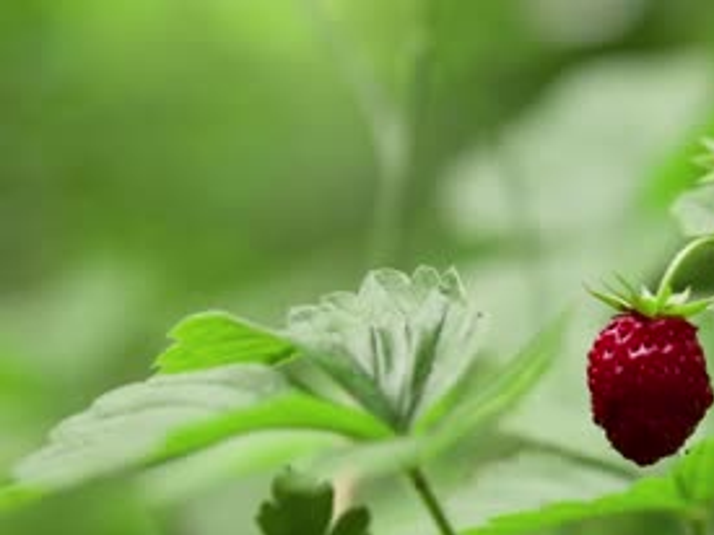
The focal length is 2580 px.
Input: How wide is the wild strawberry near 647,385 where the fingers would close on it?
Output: 11 millimetres.
